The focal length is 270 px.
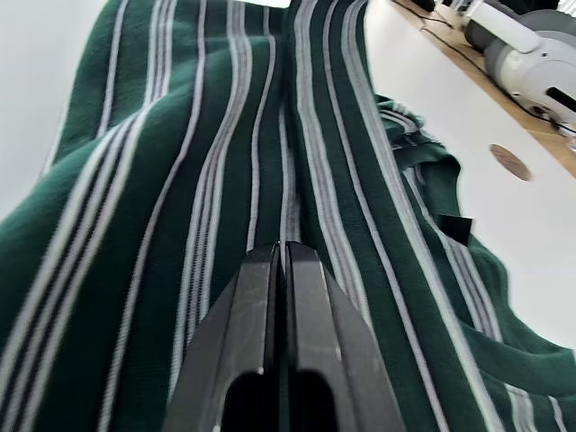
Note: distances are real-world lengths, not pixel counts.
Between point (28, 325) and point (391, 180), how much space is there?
129 mm

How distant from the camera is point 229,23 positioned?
15.5 centimetres

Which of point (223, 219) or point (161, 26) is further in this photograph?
point (161, 26)

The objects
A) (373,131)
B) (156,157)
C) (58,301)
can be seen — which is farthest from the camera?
(373,131)

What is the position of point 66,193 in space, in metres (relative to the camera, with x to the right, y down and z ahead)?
(-0.062, -0.011, 0.076)

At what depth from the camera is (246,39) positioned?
0.492 ft

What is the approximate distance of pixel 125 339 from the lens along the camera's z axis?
72 millimetres

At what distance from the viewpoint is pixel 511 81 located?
0.39 metres

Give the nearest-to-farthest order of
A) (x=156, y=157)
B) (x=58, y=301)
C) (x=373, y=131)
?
(x=58, y=301), (x=156, y=157), (x=373, y=131)

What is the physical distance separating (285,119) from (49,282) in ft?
0.37

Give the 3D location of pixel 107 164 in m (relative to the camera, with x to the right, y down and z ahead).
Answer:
(-0.056, -0.021, 0.085)

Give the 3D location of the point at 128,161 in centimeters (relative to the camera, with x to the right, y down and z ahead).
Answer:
(-5.1, -2.3, 8.8)

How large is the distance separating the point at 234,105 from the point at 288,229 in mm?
64

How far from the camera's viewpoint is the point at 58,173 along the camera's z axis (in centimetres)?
7.9

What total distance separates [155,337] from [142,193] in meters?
0.04

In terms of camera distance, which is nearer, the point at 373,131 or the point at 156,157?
the point at 156,157

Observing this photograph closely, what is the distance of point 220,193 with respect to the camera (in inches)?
4.06

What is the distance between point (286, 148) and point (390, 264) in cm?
6.8

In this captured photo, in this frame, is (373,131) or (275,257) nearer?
(275,257)

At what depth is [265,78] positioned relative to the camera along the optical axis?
0.456 ft

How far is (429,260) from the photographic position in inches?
4.32

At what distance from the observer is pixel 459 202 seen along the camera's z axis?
0.20 metres

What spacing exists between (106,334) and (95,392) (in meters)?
0.01
